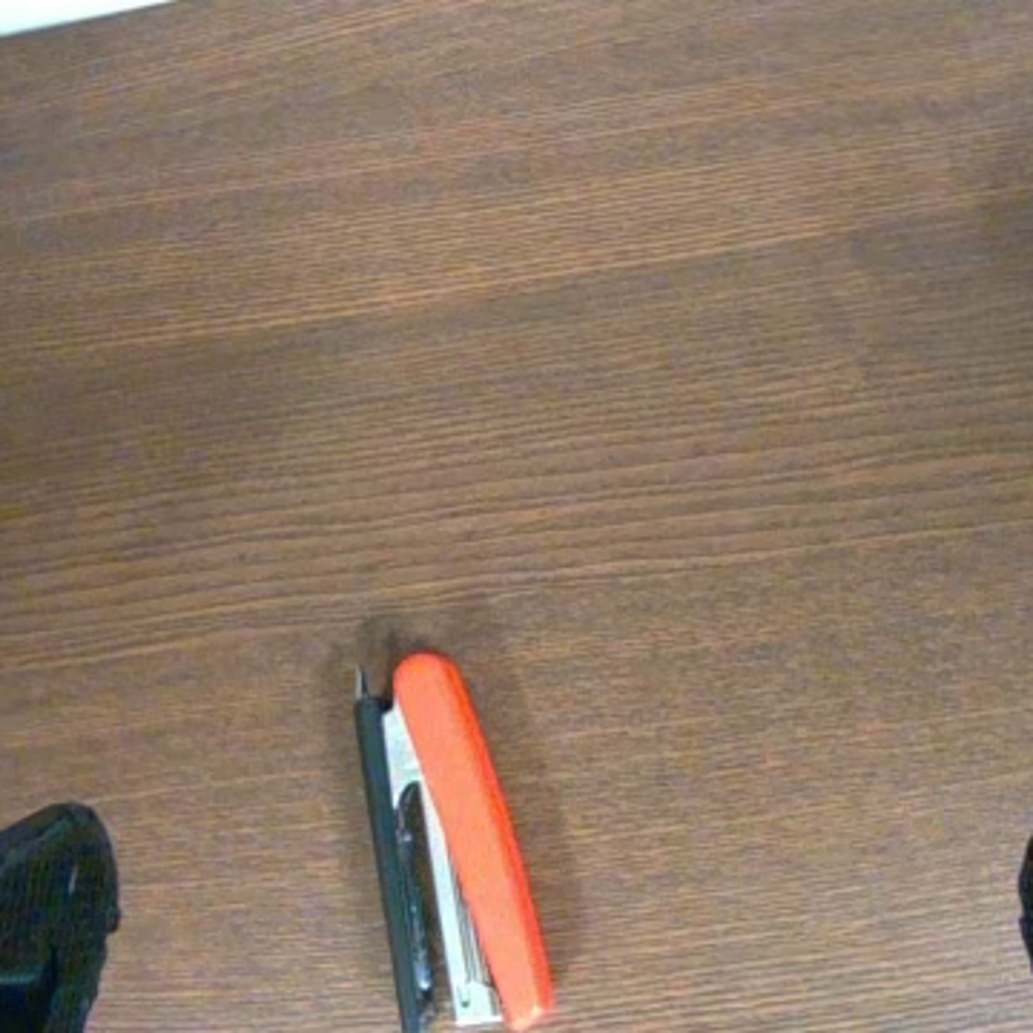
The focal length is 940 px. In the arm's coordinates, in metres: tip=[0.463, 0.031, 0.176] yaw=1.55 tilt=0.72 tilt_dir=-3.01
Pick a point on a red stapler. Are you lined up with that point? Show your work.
Red stapler: pixel (466, 865)
Where the gripper would land if it went straight down: (658, 789)
Gap right in the picture: about -0.052 m
Gap up in the picture: about -0.020 m
Picture right, in the arm's axes = (cos(yaw), sin(yaw)) = (cos(1.55), sin(1.55)) = (0.021, 1.000)
Picture up, in the arm's axes = (-sin(yaw), cos(yaw)) = (-1.000, 0.021)
Move = gap right * picture right + gap up * picture up = -0.052 * (0.021, 1.000) + (-0.020) * (-1.000, 0.021) = (0.019, -0.052) m
New position = tip + move = (0.463, 0.031) + (0.019, -0.052) = (0.482, -0.021) m
Length of the move = sqrt(0.019^2 + (-0.052)^2) = 0.055 m
Lined up (within 0.02 m)? 0.055 >= 0.02, so no
